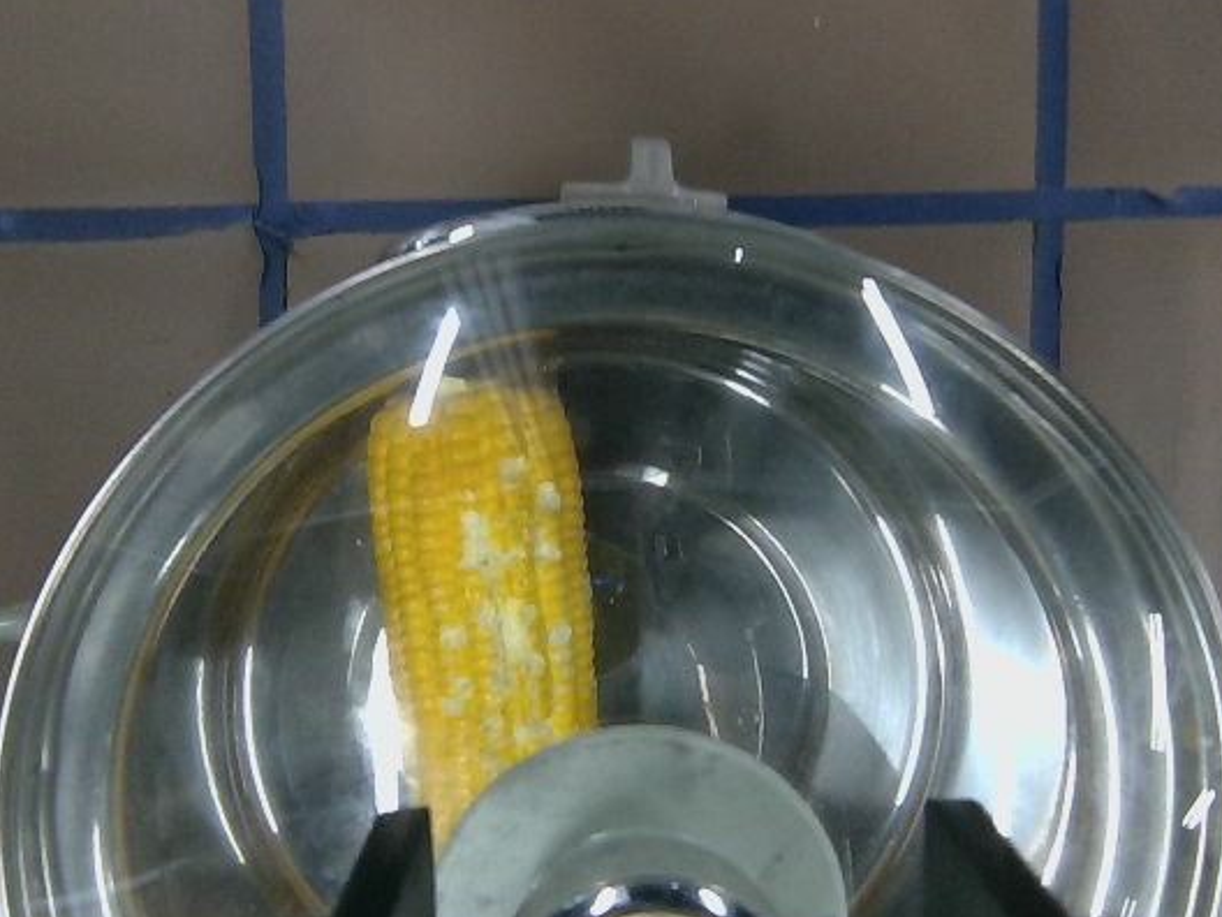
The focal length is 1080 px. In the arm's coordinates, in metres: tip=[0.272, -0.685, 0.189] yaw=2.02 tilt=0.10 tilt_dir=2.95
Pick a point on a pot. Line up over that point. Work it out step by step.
Pot: at (885, 568)
Going straight down, the gripper lands at: (669, 832)
Offset right in the image: about 0.075 m
Offset up in the image: about 0.023 m
Image right, in the arm's axes = (cos(yaw), sin(yaw)) = (cos(2.02), sin(2.02)) = (-0.434, 0.901)
Image up, in the arm's axes = (-sin(yaw), cos(yaw)) = (-0.901, -0.434)
Move = offset right * image right + offset up * image up = 0.075 * (-0.434, 0.901) + 0.023 * (-0.901, -0.434) = (-0.053, 0.058) m
Goal = tip + move = (0.272, -0.685) + (-0.053, 0.058) = (0.219, -0.627) m
Distance to move = sqrt((-0.053)^2 + 0.058^2) = 0.079 m
Already lined up (within 0.02 m)? 0.079 >= 0.02, so no
